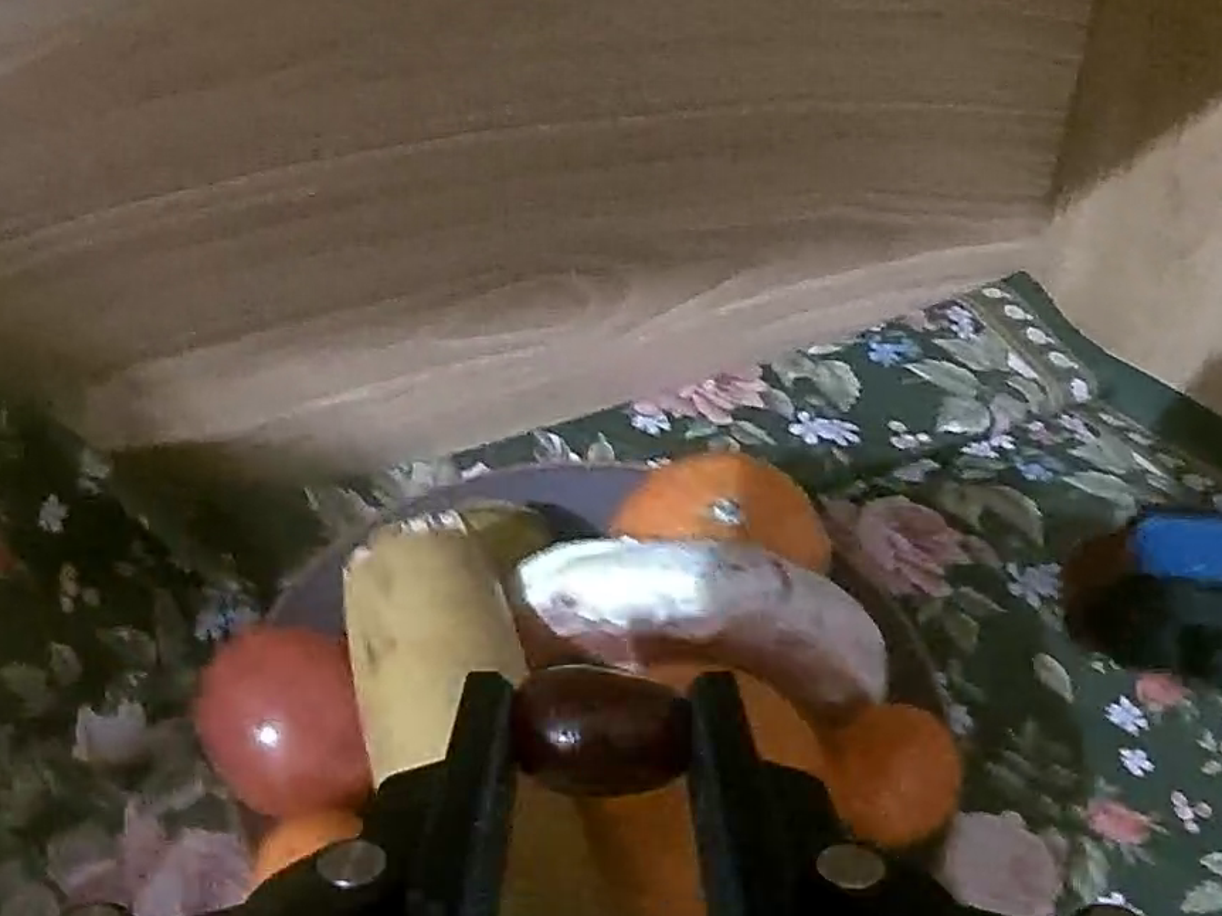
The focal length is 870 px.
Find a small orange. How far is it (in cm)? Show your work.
Position in the image: (710, 494)
Edge pixels: (637, 486), (821, 520)
Size in pixels = sqrt((821 - 637)**2 + (520 - 486)**2) = 187 px
Real size ~ 5.5 cm
Depth = focal length * real size / size in pixels = 870 * 5.5 / 187 = 25.6 cm
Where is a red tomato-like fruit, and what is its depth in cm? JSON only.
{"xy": [277, 718], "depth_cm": 18.3}
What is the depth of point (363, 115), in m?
0.253
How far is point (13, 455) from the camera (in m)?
0.208
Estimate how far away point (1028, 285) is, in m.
0.429
